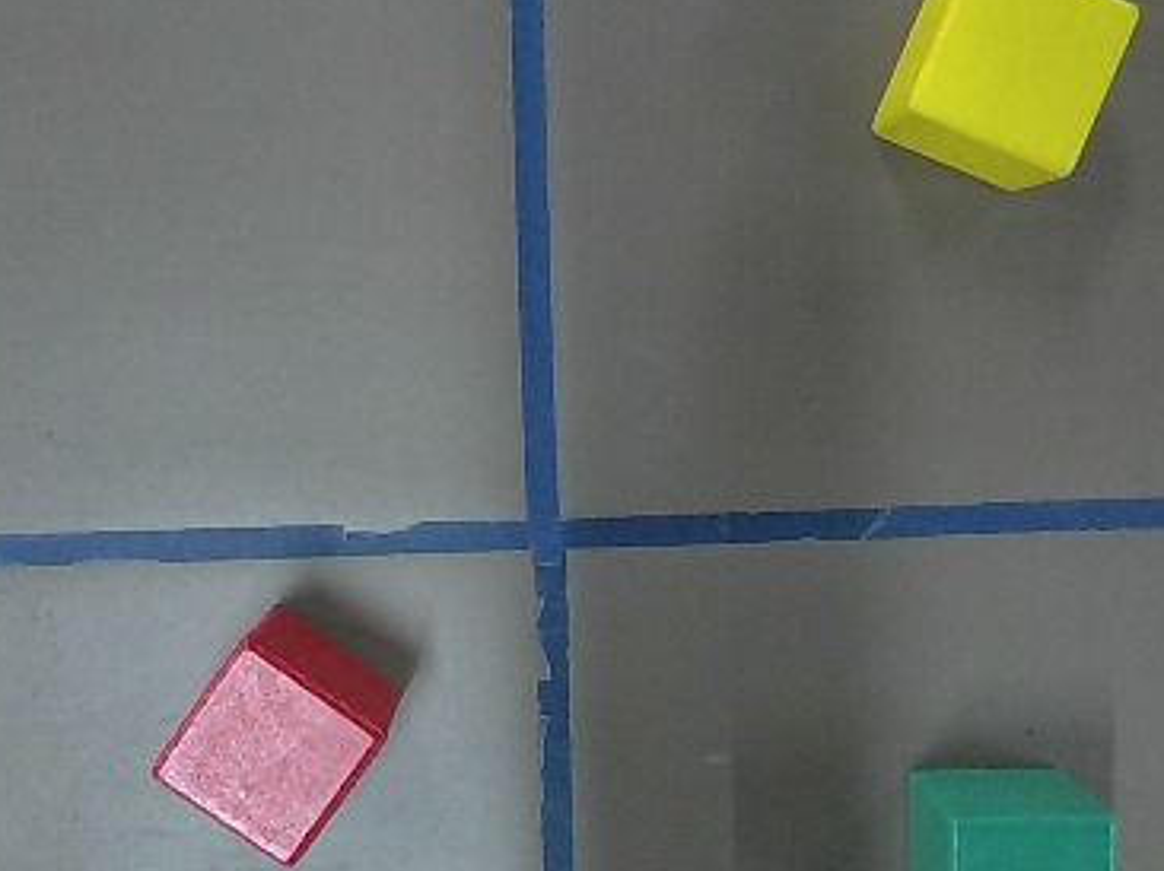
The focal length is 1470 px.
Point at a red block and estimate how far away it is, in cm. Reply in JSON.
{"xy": [294, 713], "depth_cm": 41.0}
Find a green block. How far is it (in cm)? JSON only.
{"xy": [1016, 847], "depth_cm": 42.1}
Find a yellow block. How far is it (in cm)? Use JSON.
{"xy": [1016, 46], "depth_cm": 39.8}
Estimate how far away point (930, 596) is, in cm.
46.4
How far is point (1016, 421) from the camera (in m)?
0.46
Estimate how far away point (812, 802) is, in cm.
47.0
